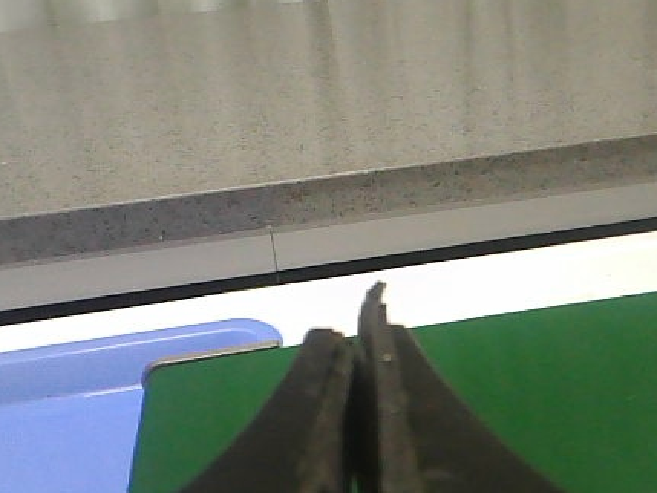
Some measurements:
camera depth of the spot at [106, 293] = 61 centimeters
deeper object, the spot at [137, 352] vs the spot at [285, 287] = the spot at [285, 287]
the spot at [642, 279] depth value = 59 centimeters
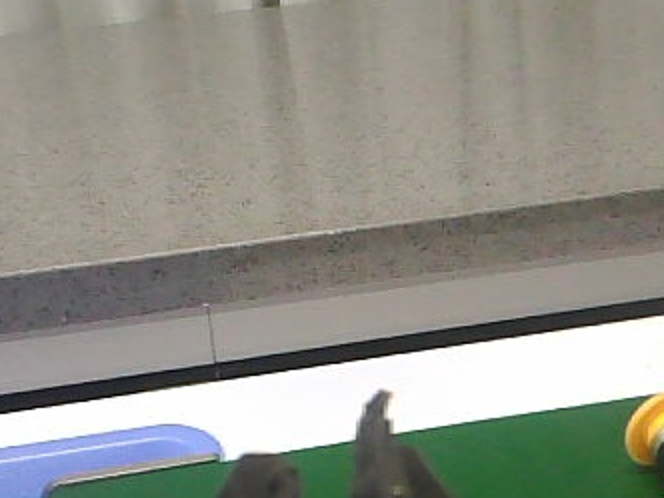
camera depth of the spot at [13, 21] = 108 centimeters
deeper object, the spot at [277, 269] vs the spot at [591, 475] = the spot at [277, 269]
the spot at [373, 195] depth value = 63 centimeters
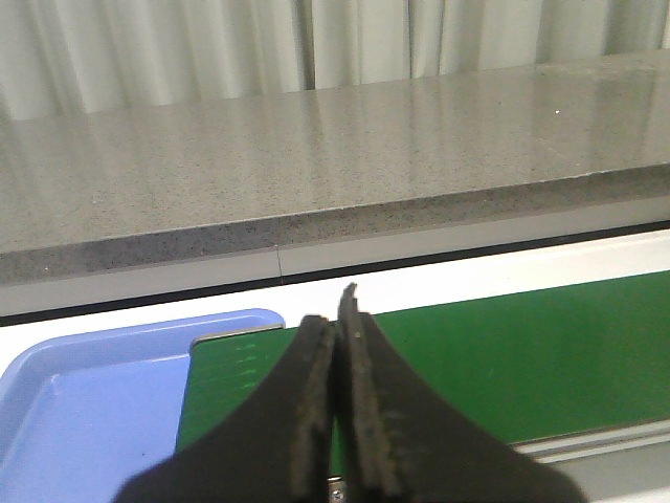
camera depth of the spot at [178, 163] = 75 centimeters
deeper object, the spot at [57, 334] vs the spot at [293, 412] = the spot at [57, 334]
the spot at [182, 45] depth value = 104 centimeters
